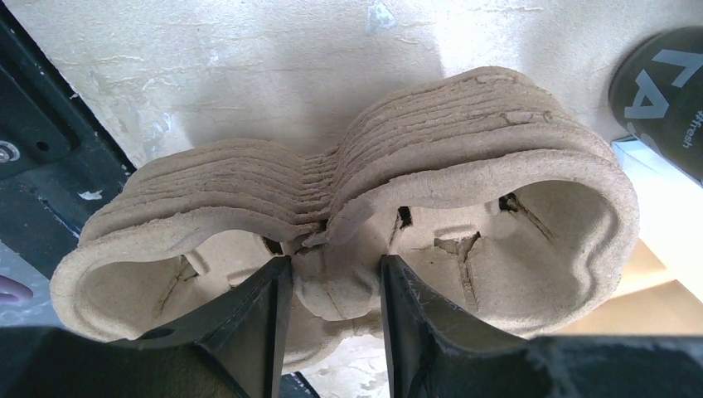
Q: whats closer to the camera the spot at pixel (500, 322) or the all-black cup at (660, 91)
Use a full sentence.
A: Of the all-black cup at (660, 91) and the spot at pixel (500, 322), the one nearer the lens is the spot at pixel (500, 322).
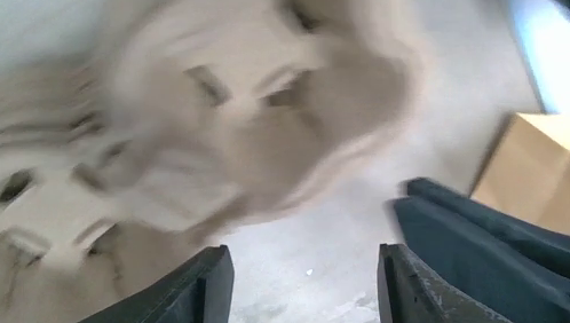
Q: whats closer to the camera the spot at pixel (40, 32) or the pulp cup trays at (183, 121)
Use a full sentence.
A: Of the pulp cup trays at (183, 121) and the spot at pixel (40, 32), the one nearer the lens is the pulp cup trays at (183, 121).
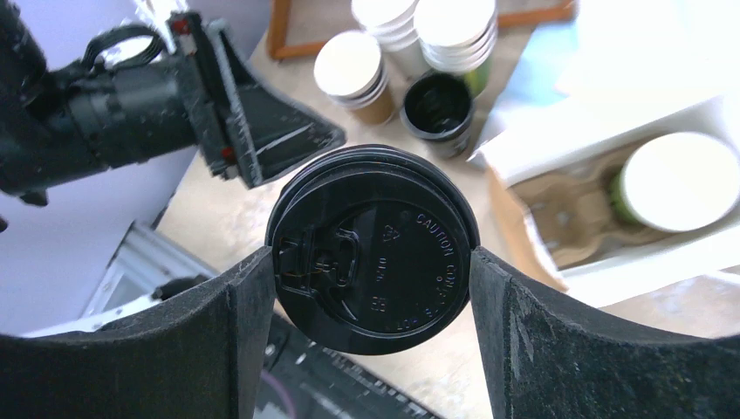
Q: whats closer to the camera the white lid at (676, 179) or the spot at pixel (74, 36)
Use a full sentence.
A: Of the spot at pixel (74, 36) and the white lid at (676, 179), the one nearer the lens is the white lid at (676, 179).
